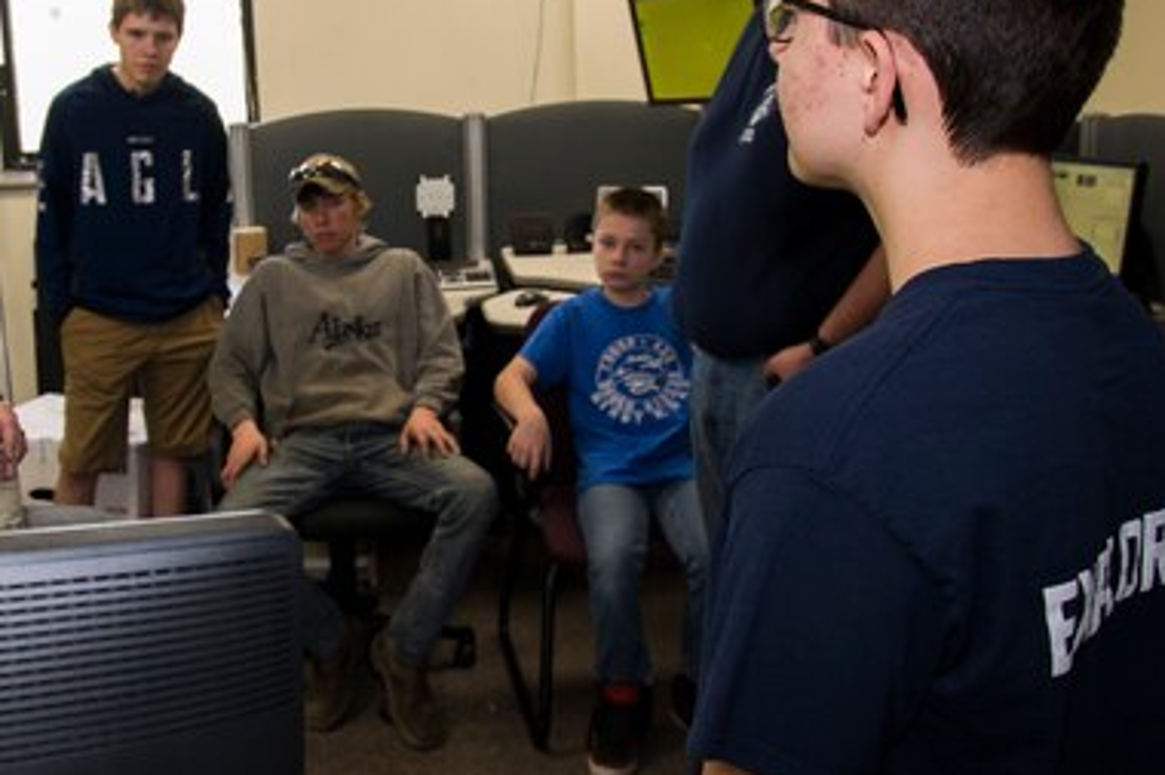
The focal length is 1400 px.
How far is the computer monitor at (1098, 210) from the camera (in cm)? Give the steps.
Edges: (1113, 163), (1113, 274)
Actual size ≈ 25.3 cm
Size in pixels = 274 − 163 = 111 px
Depth = focal length × actual size / size in pixels = 1400 × 25.3 / 111 = 319.1 cm
